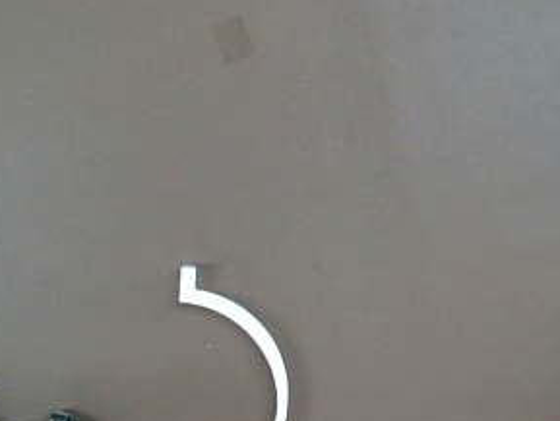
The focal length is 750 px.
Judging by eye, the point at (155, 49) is 549 mm from the camera.
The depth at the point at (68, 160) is 554 mm.
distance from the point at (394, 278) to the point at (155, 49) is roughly 238 mm
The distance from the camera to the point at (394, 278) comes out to 549 mm.
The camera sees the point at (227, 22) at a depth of 547 mm.
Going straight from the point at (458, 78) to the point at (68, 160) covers 287 mm.
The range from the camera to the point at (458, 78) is 543 mm.
